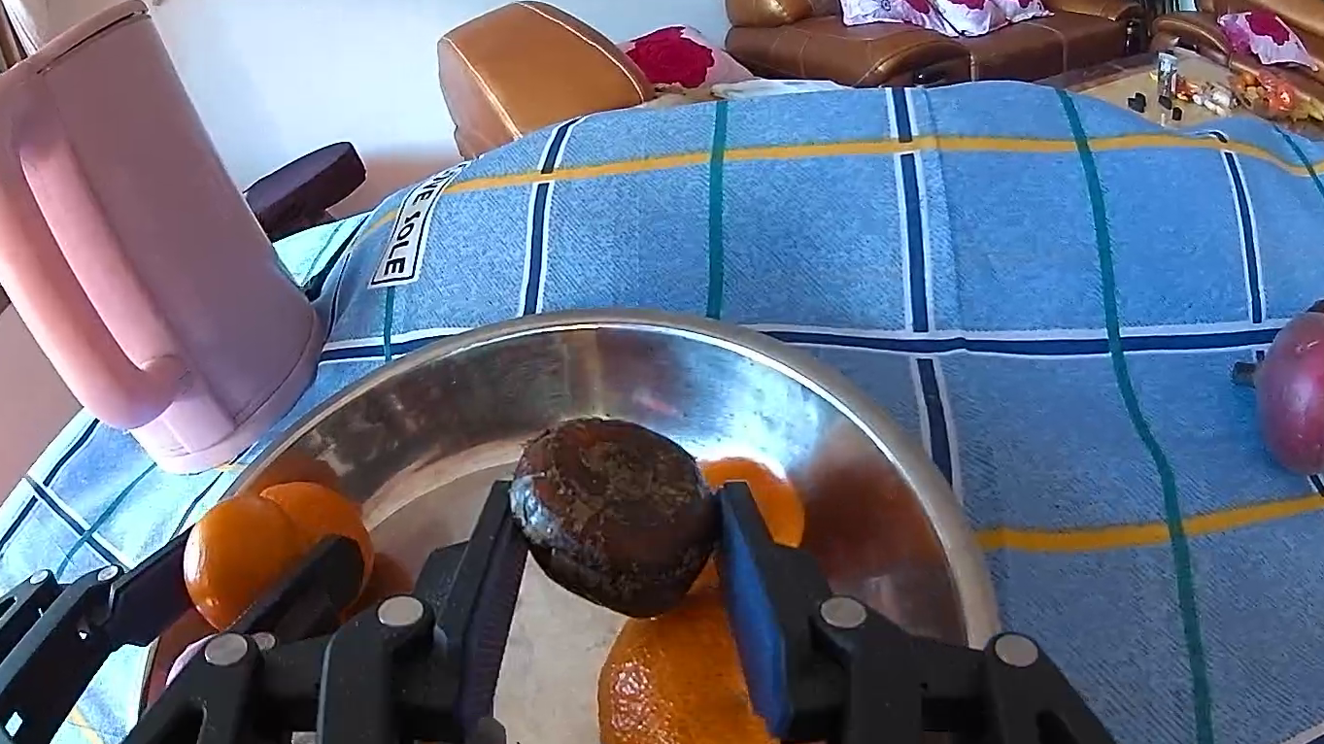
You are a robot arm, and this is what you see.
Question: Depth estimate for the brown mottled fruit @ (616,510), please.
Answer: 10.4 centimetres.

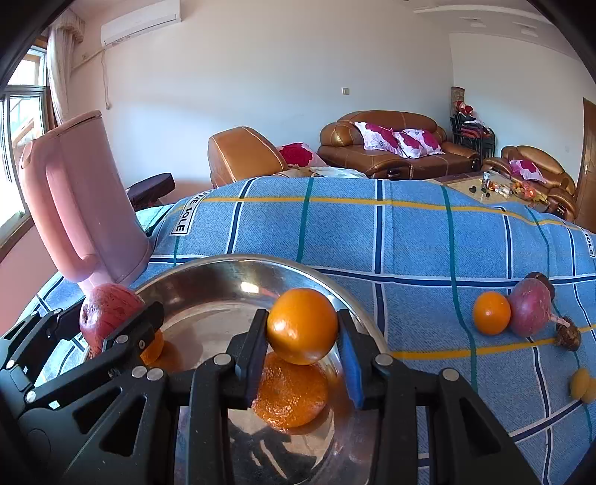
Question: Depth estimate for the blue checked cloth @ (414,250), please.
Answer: 20.5 centimetres.

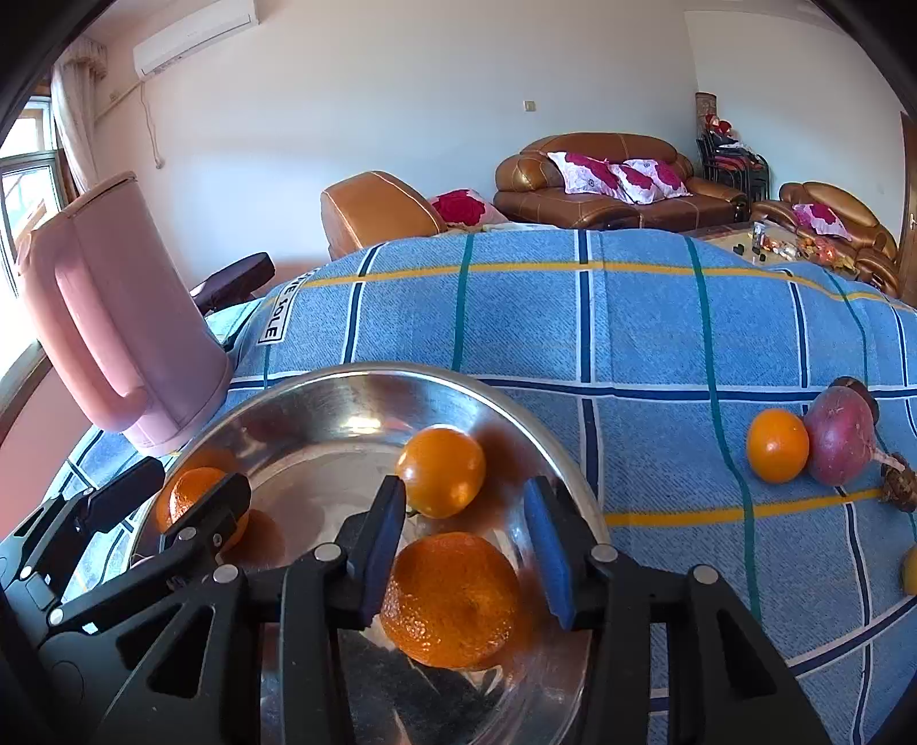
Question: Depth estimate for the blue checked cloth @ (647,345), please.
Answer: 18.5 centimetres.

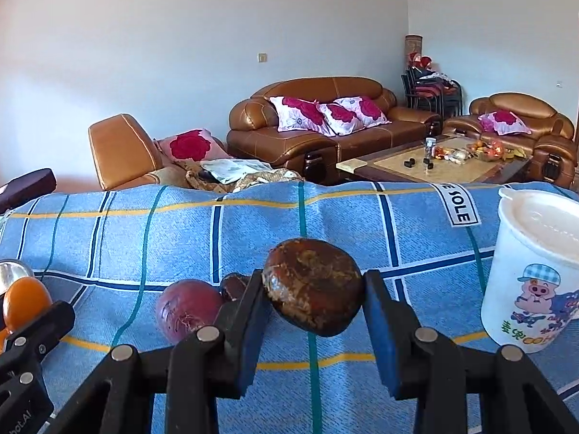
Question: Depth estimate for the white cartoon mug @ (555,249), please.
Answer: 12.4 centimetres.

